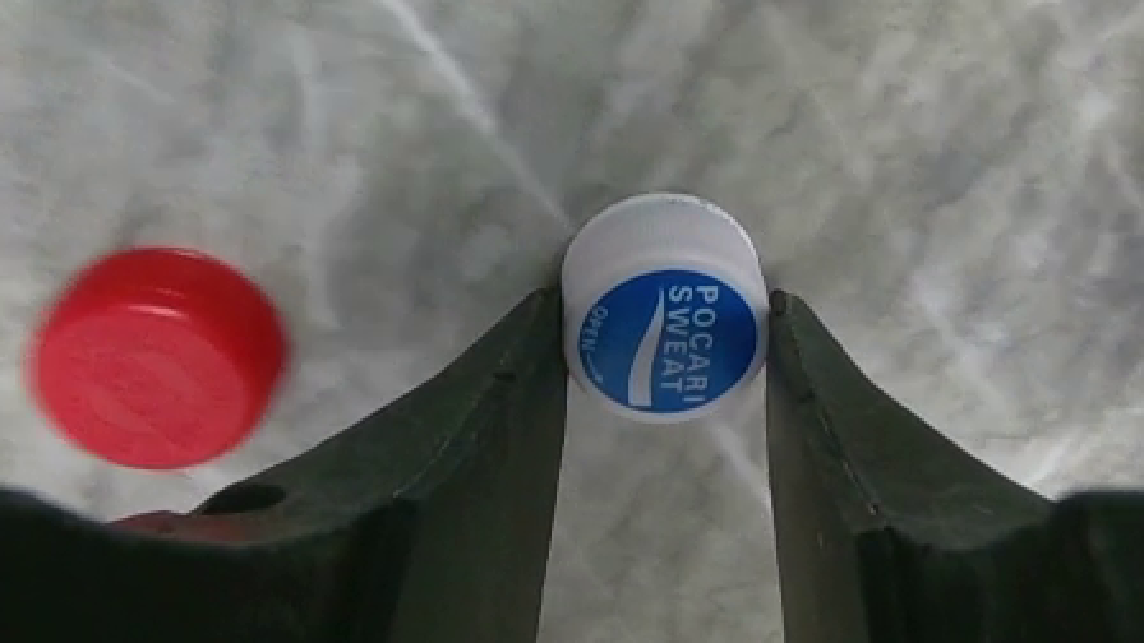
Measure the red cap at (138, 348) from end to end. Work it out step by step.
Real span ≈ 3.0 cm
Opposite edges: (55, 307), (263, 411)
Span in the image = √((263 - 55)² + (411 - 307)²) = 233 px
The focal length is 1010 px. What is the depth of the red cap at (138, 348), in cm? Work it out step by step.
Distance = focal length · real span / span in the image = 1010 · 3.0 / 233 = 13.0 cm
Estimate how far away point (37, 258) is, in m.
0.14
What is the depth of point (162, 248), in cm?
13.9
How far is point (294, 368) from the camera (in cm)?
15.1
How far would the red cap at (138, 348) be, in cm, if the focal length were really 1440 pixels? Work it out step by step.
Distance = focal length · real span / span in the image = 1440 · 3.0 / 233 = 18.5 cm
